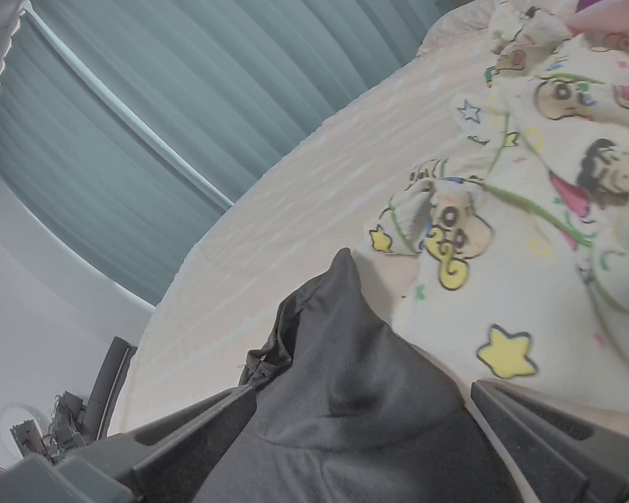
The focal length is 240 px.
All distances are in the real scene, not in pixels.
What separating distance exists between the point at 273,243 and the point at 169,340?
0.408 m

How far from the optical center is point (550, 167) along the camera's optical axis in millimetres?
75

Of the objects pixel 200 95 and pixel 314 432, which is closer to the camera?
pixel 314 432

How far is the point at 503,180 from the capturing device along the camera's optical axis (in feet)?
0.298

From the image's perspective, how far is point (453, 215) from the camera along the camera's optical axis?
0.097 meters

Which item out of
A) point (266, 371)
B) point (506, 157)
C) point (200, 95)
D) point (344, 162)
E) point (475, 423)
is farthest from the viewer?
point (200, 95)

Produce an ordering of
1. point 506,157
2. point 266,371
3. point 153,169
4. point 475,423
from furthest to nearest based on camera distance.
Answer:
point 153,169, point 266,371, point 506,157, point 475,423

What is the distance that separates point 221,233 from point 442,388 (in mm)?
863

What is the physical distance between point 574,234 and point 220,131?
149.9 cm

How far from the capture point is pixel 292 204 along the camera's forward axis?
0.430m

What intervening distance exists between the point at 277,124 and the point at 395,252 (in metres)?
1.303

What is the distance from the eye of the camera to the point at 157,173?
137.5 centimetres

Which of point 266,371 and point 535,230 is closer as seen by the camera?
point 535,230

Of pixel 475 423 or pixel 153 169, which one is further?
pixel 153 169

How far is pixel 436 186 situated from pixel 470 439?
0.114 meters

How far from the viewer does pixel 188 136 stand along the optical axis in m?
1.251

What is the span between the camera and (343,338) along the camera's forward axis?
0.119 metres

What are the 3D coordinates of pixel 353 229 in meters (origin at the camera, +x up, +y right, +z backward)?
(0.021, 0.038, -0.228)

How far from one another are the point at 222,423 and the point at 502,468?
103 mm

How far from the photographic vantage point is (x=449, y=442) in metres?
0.063

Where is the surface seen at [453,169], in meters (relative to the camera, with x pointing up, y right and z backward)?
(0.053, 0.084, -0.128)

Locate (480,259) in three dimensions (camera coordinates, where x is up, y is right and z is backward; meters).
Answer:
(-0.002, 0.070, -0.086)

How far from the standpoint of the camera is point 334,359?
11.5 cm
